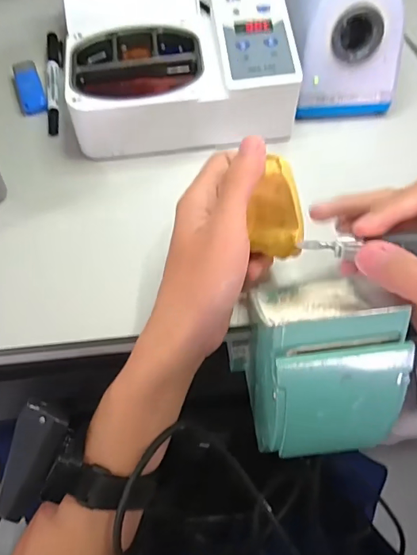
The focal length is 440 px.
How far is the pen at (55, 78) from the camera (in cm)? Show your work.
Edges: (55, 32), (52, 137)
Actual size parallel to the image plane ≈ 10.2 cm
Size in the image = √((55 − 52)² + (137 − 32)²) = 105 px
Depth = focal length × actual size ÷ size in the image = 440 × 10.2 ÷ 105 = 42.7 cm
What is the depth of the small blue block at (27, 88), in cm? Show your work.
Edges: (22, 62), (36, 115)
Actual size parallel to the image plane ≈ 5.3 cm
Size in the image = √((36 − 22)² + (115 − 62)²) = 55 px
Depth = focal length × actual size ÷ size in the image = 440 × 5.3 ÷ 55 = 42.4 cm
